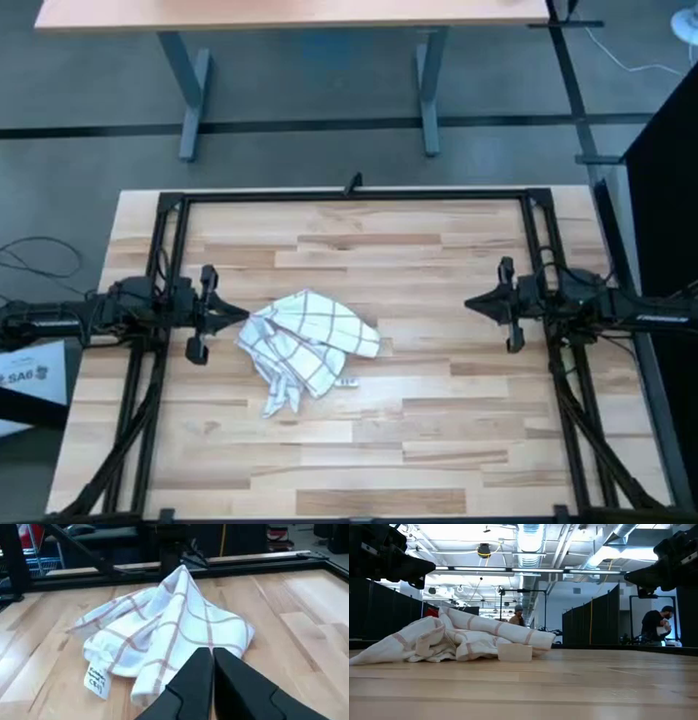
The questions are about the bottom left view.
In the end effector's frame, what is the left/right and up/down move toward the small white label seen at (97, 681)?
11.8 cm to the left / 16.4 cm down.
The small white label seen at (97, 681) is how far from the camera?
38.8 cm.
